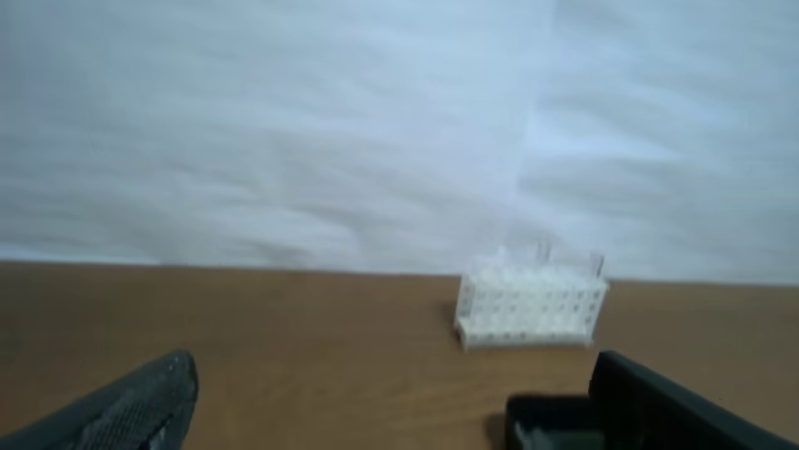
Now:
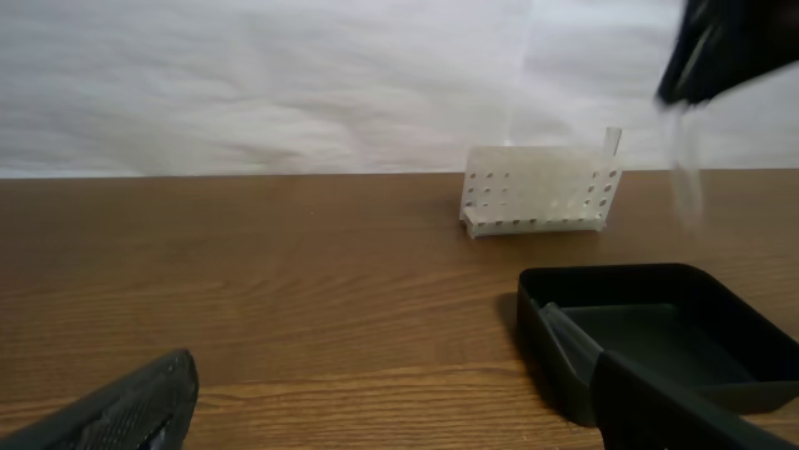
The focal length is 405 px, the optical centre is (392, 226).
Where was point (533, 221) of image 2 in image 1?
[523, 336]
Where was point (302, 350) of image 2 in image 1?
out of view
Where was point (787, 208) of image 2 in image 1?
[768, 328]
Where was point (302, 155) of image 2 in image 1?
[310, 253]
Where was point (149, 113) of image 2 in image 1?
[173, 209]
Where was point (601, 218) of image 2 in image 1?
[586, 334]
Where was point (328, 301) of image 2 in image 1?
[325, 414]
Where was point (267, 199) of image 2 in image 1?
[274, 296]
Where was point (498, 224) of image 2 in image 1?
[490, 336]
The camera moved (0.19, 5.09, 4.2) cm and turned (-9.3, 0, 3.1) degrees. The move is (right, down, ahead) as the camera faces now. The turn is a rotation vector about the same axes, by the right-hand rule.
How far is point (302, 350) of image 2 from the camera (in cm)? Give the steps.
Same point in image 1: out of view, so can't triangulate
Estimated depth ≈ 32.4 cm
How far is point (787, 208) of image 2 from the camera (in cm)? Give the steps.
Same point in image 1: (768, 328)
Lens distortion: small
With the camera's turn undone = (768, 328) rotated by (9.3, 0, -3.1) degrees = (762, 241)
Parallax in y = 241 − 208 = 33 px
Pixels from centre = 241 − 226 = 15 px
Depth = (focal length × move down − pixels from centre × move ahead) ÷ parallax = (405 × 5.09 − 15 × 4.2) ÷ 33 = (2061.45 − 63) ÷ 33 = 1998.45 ÷ 33 = 60.6 cm
